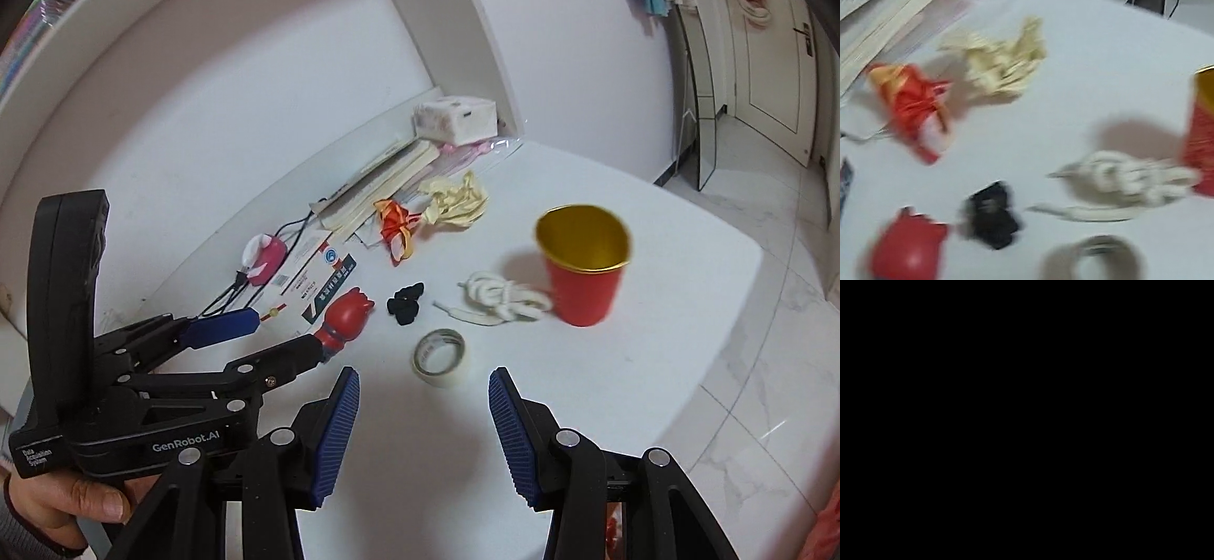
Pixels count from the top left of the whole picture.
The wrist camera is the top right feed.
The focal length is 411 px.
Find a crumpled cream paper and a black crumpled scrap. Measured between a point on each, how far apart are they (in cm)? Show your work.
Crumpled cream paper: pixel (1003, 55), depth ≈ 31.5 cm
Black crumpled scrap: pixel (993, 215), depth ≈ 26.6 cm
Difference in the image plane ≈ 12.7 cm
Depth difference = 31.5 − 26.6 = 4.9 cm
Straight-line distance = √(difference in the image plane² + depth difference²) = √(12.7² + 4.9²) = 13.6 cm
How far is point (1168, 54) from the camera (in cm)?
38.3
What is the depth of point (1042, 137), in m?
0.320
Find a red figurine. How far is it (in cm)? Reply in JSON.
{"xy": [907, 259], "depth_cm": 22.6}
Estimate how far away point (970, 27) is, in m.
0.405
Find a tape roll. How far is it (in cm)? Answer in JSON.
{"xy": [1093, 275], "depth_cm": 25.5}
